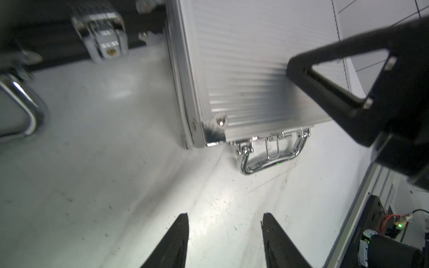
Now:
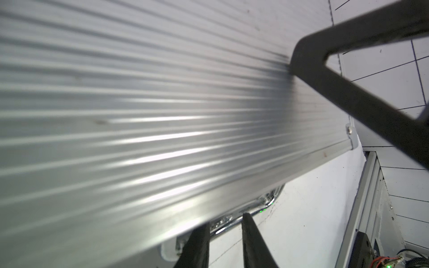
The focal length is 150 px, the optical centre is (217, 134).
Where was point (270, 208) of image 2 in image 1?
[295, 160]
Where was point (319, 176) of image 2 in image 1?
[333, 146]
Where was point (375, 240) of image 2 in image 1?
[389, 206]
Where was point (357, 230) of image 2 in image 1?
[370, 193]
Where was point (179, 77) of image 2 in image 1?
[259, 79]
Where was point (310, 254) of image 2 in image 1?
[325, 201]
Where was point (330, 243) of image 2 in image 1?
[343, 198]
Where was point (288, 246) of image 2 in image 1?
[308, 189]
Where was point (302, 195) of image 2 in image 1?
[318, 158]
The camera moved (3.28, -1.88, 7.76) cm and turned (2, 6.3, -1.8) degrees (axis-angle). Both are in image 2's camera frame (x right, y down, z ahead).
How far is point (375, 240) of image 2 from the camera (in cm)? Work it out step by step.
In image 1: (389, 206)
Lens distortion: small, but non-square pixels can throw off triangulation
Depth by eye ≈ 28.7 cm
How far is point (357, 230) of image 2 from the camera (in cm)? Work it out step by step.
In image 1: (370, 193)
Lens distortion: small, but non-square pixels can throw off triangulation
Depth by eye ≈ 25.4 cm
